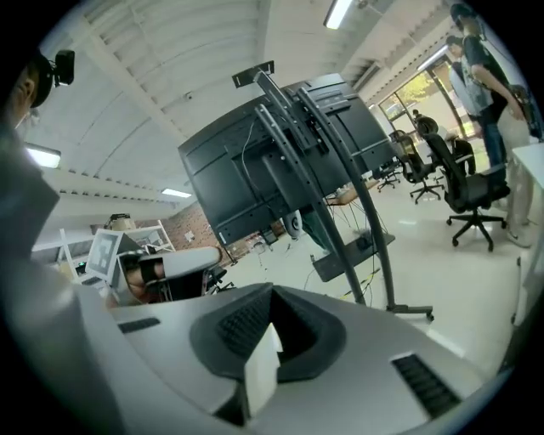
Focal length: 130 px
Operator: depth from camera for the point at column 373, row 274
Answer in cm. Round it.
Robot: It's about 101 centimetres away.
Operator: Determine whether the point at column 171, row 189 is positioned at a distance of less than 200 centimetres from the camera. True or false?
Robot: False
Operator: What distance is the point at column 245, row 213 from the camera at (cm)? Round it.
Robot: Looks like 62 centimetres.
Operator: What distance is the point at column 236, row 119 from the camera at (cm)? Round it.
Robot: 61 centimetres, roughly.
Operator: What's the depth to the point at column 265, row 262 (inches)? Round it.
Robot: It's roughly 113 inches from the lens.
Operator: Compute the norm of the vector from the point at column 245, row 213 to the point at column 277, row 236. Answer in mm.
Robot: Approximately 3401 millimetres.
